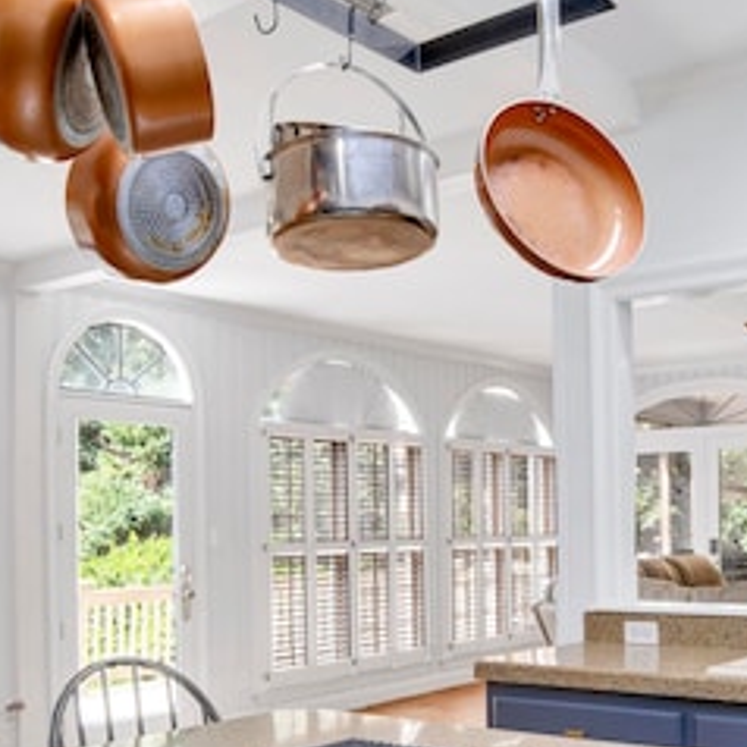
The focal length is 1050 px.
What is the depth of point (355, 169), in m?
1.438
